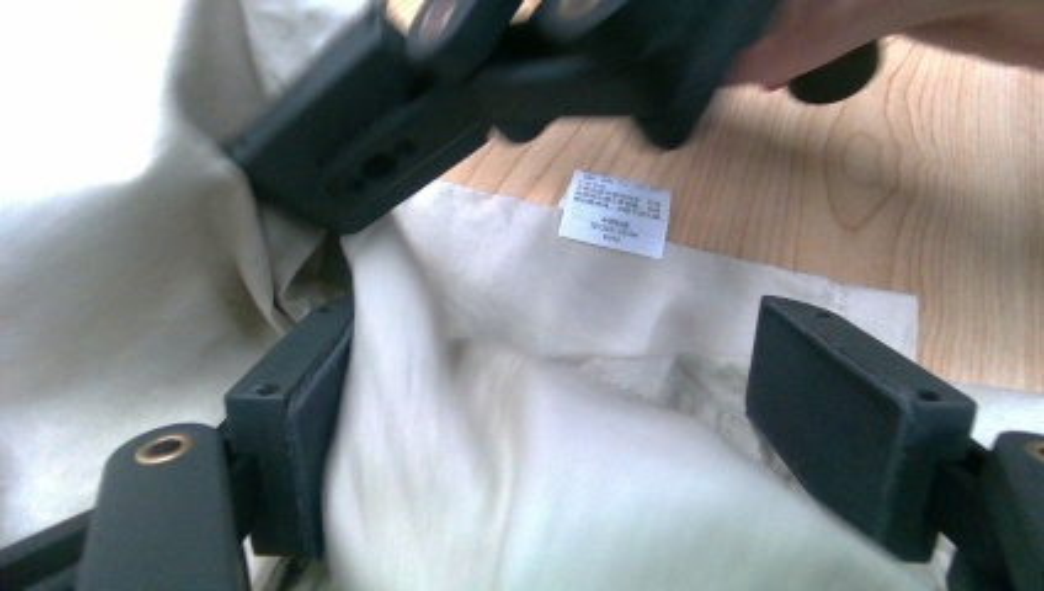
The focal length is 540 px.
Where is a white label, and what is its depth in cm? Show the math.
Pixel: (614, 210)
Edge pixels: (563, 201), (668, 226)
Size in the image = sqrt((668 - 563)^2 + (226 - 201)^2) = 108 px
Actual size ≈ 3.0 cm
Depth = focal length * actual size / size in the image = 540 * 3.0 / 108 = 15.0 cm
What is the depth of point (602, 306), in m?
0.130
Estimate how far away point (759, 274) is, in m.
0.138
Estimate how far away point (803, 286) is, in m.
0.137
